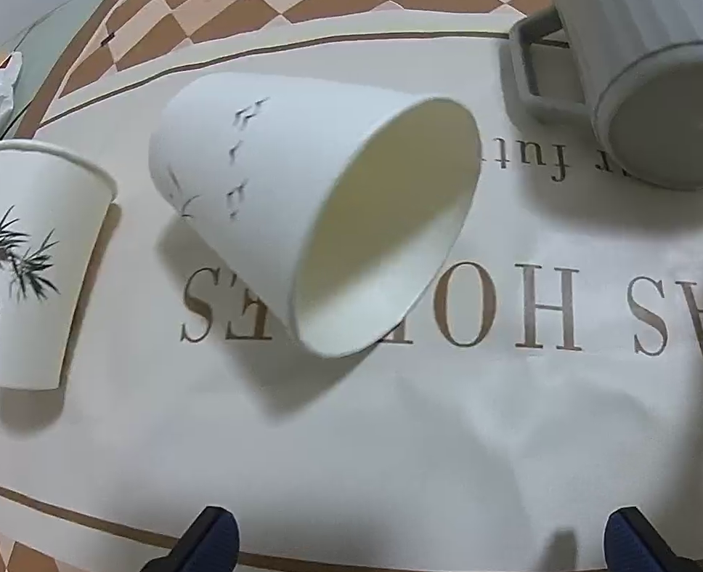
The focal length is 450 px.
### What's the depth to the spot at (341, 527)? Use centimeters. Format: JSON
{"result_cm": 12.2}

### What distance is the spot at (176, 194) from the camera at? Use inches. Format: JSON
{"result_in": 5.0}

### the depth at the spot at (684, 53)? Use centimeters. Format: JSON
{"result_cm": 8.6}

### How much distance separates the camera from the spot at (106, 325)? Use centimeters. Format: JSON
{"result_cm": 16.8}

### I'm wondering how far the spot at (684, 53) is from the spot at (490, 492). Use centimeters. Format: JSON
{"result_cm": 14.3}

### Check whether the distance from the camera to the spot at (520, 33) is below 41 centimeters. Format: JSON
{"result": true}

